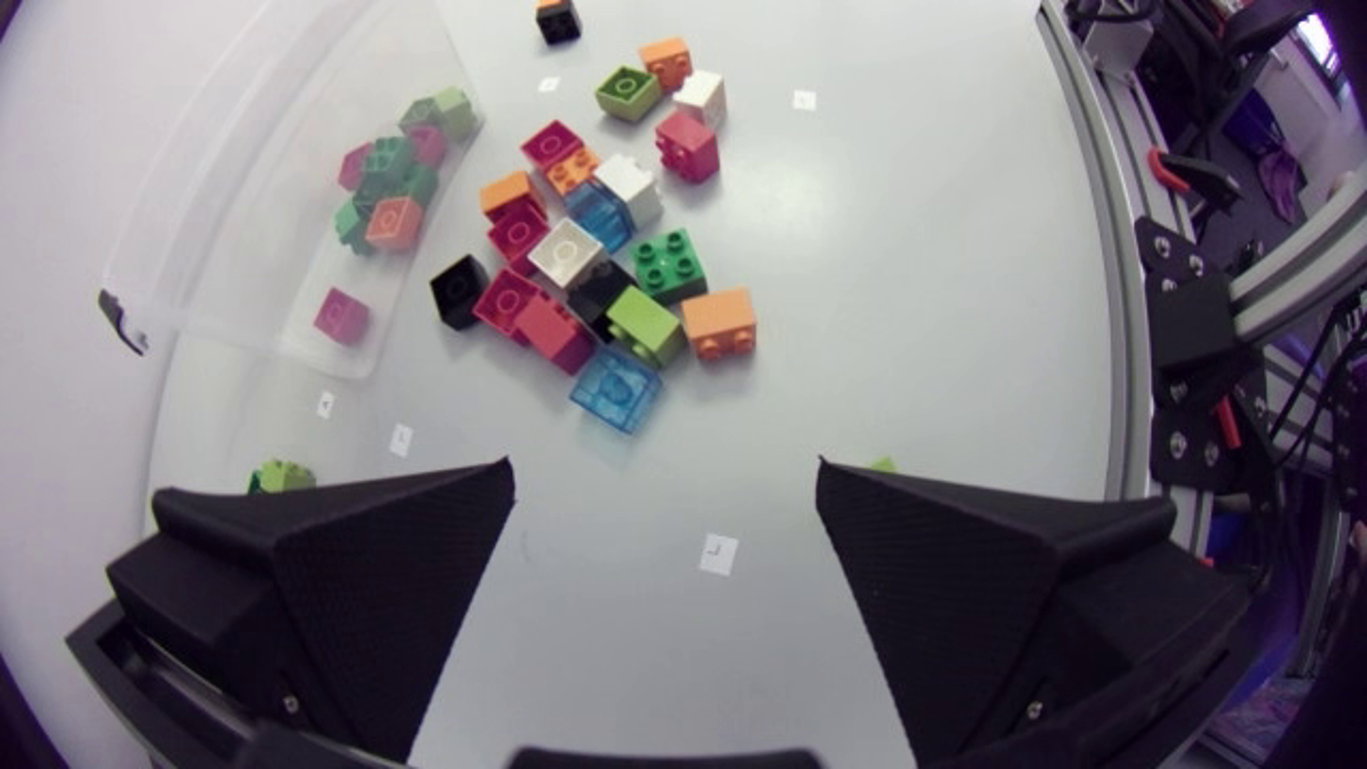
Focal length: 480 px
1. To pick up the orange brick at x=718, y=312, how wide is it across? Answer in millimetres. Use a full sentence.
A gripper closing on the orange brick at x=718, y=312 needs an opening of about 31mm.
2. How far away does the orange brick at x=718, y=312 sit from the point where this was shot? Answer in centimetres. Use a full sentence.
In this image, the depth of the orange brick at x=718, y=312 is roughly 21.9cm.
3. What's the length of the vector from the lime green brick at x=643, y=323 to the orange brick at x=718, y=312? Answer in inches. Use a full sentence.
The lime green brick at x=643, y=323 and the orange brick at x=718, y=312 sit about 1.4in from each other.
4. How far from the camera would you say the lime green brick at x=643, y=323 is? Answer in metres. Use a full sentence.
In this image, the depth of the lime green brick at x=643, y=323 is roughly 0.225m.
